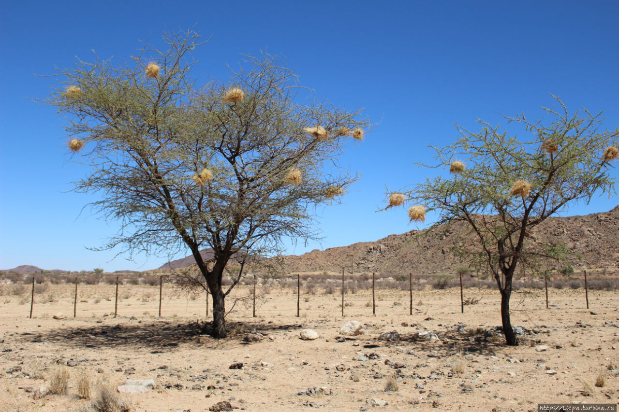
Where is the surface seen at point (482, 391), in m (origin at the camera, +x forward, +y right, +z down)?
(8.11, 3.14, 3.38)

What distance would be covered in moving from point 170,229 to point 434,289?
31.6 meters

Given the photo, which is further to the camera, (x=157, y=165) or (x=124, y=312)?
(x=124, y=312)

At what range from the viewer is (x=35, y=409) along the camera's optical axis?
23.2 ft

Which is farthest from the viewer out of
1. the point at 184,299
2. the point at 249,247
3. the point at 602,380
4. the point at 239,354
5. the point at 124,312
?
the point at 184,299

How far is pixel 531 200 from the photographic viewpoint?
12.0m

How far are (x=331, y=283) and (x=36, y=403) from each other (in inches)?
1680

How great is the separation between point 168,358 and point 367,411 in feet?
20.6

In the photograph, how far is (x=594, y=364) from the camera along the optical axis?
9688mm

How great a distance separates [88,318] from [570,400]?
18196 mm

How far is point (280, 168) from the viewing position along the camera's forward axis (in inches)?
553

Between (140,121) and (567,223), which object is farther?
(567,223)

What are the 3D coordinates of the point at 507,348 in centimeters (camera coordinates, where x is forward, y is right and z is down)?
(1177, 520, 375)

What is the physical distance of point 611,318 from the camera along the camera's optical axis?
57.1 ft

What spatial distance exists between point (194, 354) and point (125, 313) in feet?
36.9

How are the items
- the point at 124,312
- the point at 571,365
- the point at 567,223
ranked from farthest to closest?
the point at 567,223
the point at 124,312
the point at 571,365

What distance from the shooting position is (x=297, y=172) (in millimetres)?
11562

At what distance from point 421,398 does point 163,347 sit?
8.05 meters

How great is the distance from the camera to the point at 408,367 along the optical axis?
33.3ft

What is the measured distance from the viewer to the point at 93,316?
64.9 feet

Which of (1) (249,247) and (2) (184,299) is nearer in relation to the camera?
(1) (249,247)

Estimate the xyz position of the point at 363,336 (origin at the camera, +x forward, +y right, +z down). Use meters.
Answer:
(14.20, 1.73, 4.16)

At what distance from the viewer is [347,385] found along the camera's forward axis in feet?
28.9
